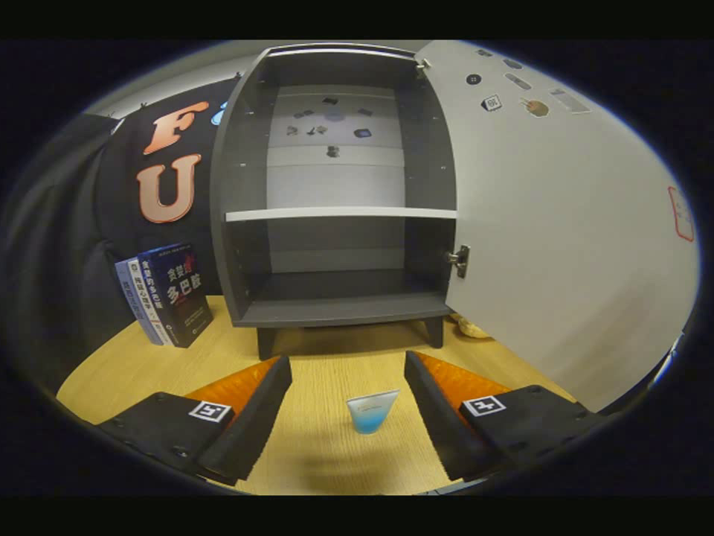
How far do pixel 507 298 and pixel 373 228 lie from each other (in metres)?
0.456

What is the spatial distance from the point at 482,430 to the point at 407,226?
25.01 inches

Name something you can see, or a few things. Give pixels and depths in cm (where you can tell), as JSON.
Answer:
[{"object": "light wooden table", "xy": [325, 447]}, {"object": "small translucent blue cup", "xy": [371, 411]}, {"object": "metal hinge", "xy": [460, 260], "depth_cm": 38.8}, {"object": "dark grey cabinet", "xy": [340, 185], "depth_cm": 61.5}]

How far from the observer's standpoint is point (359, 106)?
56.0cm

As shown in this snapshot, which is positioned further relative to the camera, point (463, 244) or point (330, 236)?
point (330, 236)

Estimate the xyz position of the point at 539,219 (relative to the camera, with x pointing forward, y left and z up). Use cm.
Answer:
(21.0, -20.3, 6.4)

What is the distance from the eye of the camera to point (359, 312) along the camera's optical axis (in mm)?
428

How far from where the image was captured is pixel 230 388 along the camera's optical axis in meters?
0.093

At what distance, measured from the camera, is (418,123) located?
1.576ft

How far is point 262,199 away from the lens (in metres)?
0.533

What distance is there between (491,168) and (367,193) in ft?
1.306

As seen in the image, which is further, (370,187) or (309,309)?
(370,187)

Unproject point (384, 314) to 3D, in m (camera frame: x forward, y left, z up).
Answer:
(0.421, -0.050, -0.094)

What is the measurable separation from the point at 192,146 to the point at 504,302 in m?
0.862

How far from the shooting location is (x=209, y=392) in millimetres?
85

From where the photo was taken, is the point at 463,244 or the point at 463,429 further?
the point at 463,244

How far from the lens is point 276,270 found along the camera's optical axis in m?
0.647

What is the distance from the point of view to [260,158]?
483mm
